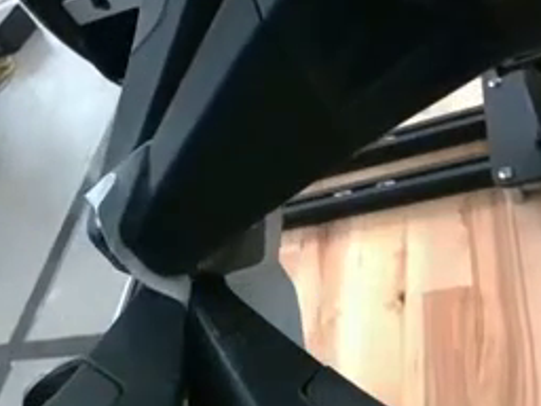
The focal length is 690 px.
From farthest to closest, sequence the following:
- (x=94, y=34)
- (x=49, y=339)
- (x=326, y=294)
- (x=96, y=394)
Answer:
(x=49, y=339) → (x=326, y=294) → (x=94, y=34) → (x=96, y=394)

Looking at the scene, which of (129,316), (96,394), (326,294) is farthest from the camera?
(326,294)

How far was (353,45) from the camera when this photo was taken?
0.336 feet

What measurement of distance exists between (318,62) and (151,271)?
0.038 meters

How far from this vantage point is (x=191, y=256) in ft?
0.310

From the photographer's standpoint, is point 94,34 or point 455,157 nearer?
point 94,34

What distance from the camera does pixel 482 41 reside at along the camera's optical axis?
115 mm

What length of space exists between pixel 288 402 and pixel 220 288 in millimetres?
33

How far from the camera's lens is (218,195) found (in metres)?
0.094

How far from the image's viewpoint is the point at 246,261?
0.111 meters

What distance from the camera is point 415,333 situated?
1.605ft

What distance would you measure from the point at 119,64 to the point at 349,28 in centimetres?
10.8

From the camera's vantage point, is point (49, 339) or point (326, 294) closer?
point (326, 294)

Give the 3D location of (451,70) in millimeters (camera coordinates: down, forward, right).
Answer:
(-21, 114, 27)

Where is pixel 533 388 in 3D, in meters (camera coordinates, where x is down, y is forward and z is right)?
(0.106, 0.430, 0.148)

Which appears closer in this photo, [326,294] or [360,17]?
[360,17]

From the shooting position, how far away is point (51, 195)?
2.741m

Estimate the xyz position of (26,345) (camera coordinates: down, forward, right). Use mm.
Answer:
(466, 2125, -789)

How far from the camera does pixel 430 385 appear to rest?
1.502ft

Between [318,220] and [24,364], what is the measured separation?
68.51 inches

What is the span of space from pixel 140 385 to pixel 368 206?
1.723 ft

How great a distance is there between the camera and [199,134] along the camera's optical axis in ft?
0.297
